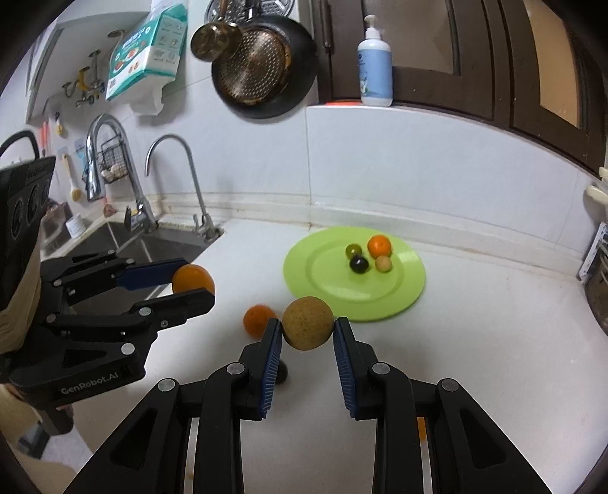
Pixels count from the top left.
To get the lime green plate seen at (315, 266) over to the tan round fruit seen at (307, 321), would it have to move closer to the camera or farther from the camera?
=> closer
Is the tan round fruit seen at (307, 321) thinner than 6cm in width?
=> yes
